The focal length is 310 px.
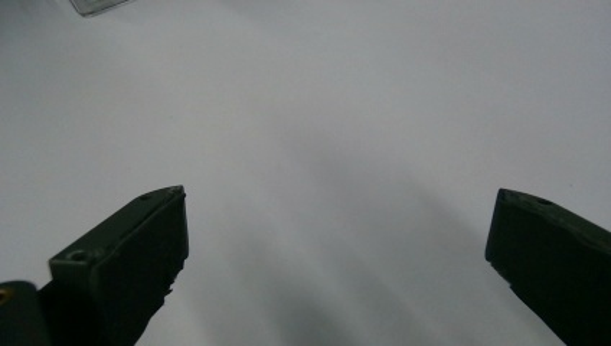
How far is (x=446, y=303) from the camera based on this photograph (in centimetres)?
12.9

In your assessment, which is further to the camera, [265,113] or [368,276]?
[265,113]

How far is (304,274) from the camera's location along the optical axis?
13.8cm

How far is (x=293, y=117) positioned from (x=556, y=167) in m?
0.15

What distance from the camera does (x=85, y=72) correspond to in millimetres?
224

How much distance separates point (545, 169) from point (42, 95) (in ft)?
1.03

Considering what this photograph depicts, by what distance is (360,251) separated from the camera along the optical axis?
143 millimetres

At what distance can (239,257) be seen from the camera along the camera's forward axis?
0.471 ft

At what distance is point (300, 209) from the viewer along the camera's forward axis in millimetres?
156

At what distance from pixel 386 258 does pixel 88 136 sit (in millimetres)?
186

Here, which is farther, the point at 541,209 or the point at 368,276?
the point at 368,276

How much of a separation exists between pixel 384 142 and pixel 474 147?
0.05 meters

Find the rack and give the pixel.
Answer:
[97,5]

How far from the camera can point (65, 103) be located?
20.7cm

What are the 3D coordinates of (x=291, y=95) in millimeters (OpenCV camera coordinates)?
(-9, -49, 201)

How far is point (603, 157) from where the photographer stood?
0.17m

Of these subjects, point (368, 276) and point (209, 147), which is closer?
point (368, 276)

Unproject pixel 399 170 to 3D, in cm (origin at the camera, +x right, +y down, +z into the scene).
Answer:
(5.0, -0.1, 16.6)
